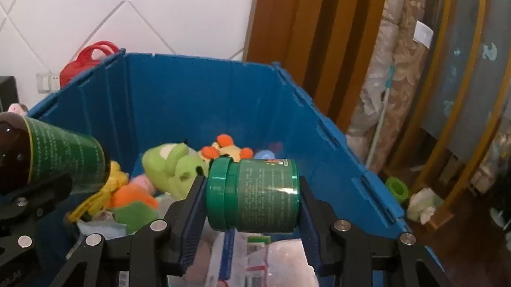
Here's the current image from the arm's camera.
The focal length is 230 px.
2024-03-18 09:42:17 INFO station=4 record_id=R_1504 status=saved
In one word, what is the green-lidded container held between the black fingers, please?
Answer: Jar
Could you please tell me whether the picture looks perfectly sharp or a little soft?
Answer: The picture looks a little soft, with fine details slightly blurred.
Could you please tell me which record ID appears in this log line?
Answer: The record ID is R_1504
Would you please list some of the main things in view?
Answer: Gripper, jar, bottle, bin, plush toys
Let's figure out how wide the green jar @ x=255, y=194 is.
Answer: 4.3 cm
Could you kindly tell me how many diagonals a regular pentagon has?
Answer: A regular pentagon has five diagonals.
